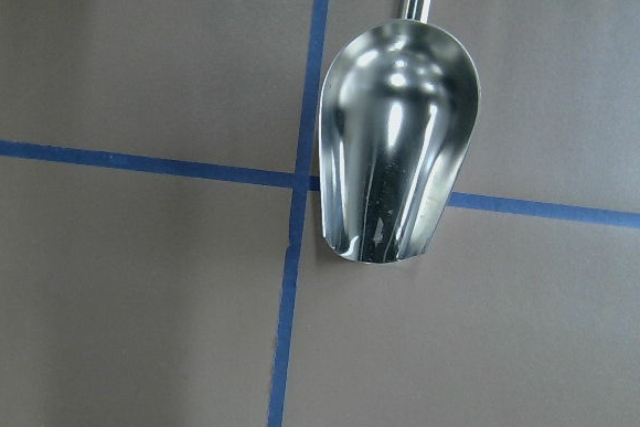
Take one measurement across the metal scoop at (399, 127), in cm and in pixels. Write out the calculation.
Actual span ~ 14.5 cm
Edge pixels: (399, 19), (399, 259)
Span in the image = 259 - 19 = 240 px
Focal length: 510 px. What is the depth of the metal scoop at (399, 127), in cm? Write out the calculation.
Distance = focal length * actual span / span in the image = 510 * 14.5 / 240 = 30.8 cm
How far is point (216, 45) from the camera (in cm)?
34.1
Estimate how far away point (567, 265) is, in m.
0.36
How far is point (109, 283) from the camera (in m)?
0.34
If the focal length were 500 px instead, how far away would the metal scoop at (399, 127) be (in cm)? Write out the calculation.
Distance = focal length * actual span / span in the image = 500 * 14.5 / 240 = 30.2 cm
